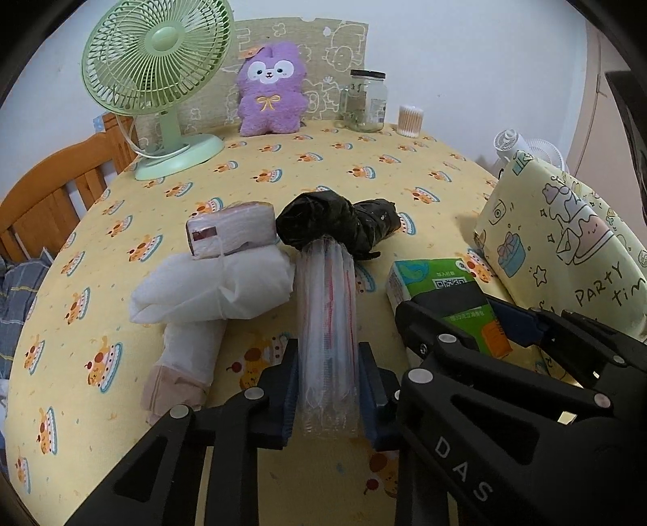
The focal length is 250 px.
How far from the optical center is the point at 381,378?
8.6 cm

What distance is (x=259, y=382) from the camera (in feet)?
0.280

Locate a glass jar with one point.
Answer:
[366, 101]

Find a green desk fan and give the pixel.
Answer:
(158, 69)

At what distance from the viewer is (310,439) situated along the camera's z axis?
99mm

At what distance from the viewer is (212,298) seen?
10.0cm

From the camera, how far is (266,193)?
24.3cm

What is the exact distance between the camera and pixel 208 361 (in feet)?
0.361

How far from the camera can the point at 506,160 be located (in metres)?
0.501

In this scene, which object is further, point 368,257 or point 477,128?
point 477,128

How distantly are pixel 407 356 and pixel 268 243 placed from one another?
10.1 centimetres

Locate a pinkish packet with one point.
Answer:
(231,229)

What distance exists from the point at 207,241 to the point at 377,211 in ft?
0.388

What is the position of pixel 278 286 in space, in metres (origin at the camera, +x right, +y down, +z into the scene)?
(-0.021, 0.002, 0.106)

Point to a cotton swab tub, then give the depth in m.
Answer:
(411, 120), 0.439 m

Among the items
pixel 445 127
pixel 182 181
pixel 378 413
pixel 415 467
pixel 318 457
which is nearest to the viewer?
pixel 415 467

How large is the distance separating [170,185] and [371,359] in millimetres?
329

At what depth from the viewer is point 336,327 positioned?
10.5 centimetres

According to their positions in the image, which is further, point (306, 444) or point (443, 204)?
point (443, 204)

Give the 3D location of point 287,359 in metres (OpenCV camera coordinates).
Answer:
(-0.016, 0.032, 0.098)

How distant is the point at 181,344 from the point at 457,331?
0.127 metres

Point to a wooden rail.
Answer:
(53, 194)

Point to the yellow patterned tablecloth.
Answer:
(324, 170)
